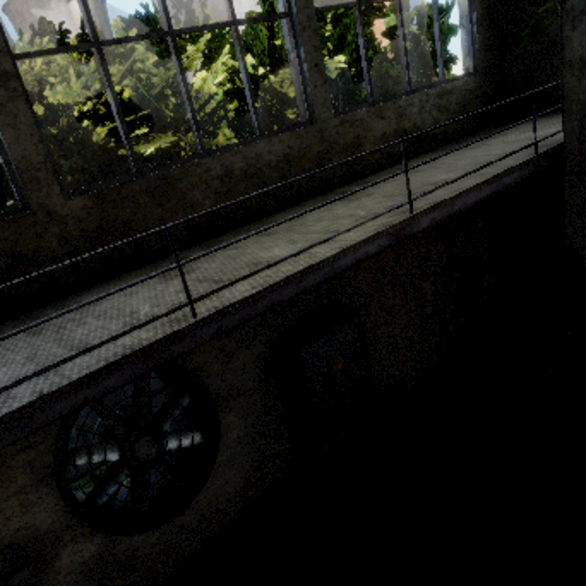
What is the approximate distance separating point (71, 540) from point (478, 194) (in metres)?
5.95

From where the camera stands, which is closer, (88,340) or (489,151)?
(88,340)

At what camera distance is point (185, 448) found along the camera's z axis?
7.32m

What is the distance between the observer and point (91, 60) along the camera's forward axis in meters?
11.7

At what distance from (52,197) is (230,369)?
9.87ft

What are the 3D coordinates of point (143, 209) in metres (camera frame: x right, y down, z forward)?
(-1.69, -0.89, 6.23)

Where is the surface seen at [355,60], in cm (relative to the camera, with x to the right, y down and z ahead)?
(191, -723, 1924)

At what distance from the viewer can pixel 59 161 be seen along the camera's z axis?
13.7 meters

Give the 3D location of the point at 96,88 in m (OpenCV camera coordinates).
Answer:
(-4.11, -4.15, 11.88)

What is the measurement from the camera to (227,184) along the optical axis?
6992mm

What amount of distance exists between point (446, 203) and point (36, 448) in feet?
16.1

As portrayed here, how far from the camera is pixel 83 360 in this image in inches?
140

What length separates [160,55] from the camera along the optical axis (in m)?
12.5

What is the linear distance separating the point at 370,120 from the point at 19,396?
690 cm

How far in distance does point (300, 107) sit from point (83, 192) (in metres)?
3.51

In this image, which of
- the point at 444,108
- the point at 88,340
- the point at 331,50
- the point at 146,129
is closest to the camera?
the point at 88,340

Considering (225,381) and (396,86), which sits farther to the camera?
(396,86)

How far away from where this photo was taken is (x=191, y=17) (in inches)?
533

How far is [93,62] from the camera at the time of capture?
1177 centimetres

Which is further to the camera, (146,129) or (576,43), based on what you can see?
(146,129)

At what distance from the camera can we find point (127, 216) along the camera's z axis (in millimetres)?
6105

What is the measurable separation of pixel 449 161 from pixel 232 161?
120 inches

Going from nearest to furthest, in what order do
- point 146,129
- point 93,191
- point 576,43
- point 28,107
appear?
1. point 28,107
2. point 93,191
3. point 576,43
4. point 146,129
